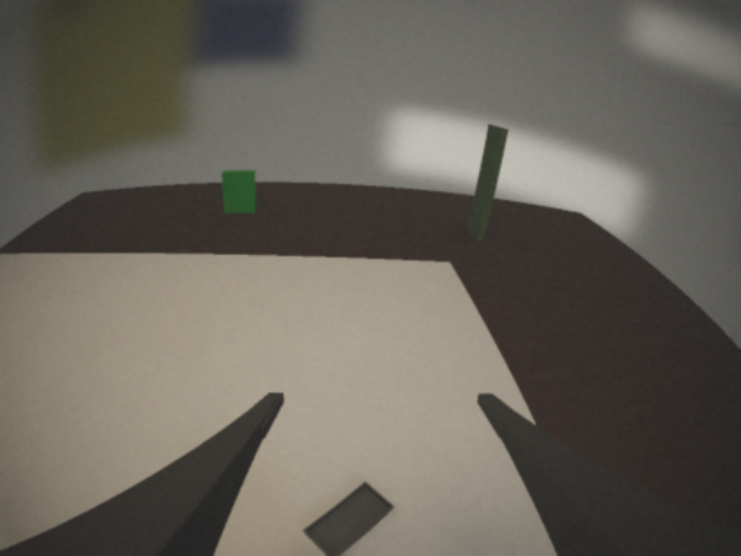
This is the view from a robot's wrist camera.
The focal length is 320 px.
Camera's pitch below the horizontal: 32 deg
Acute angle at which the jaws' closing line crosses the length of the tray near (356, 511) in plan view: 46 deg
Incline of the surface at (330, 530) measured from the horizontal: 0 deg
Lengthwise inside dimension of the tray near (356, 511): 7 centimetres
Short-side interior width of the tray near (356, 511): 3 centimetres
